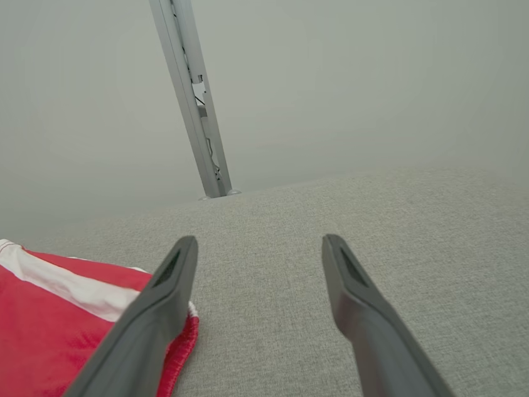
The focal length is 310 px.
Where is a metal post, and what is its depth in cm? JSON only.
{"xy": [186, 80], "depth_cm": 61.0}
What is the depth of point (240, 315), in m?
0.232
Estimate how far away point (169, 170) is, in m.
0.693
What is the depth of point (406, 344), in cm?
6.4
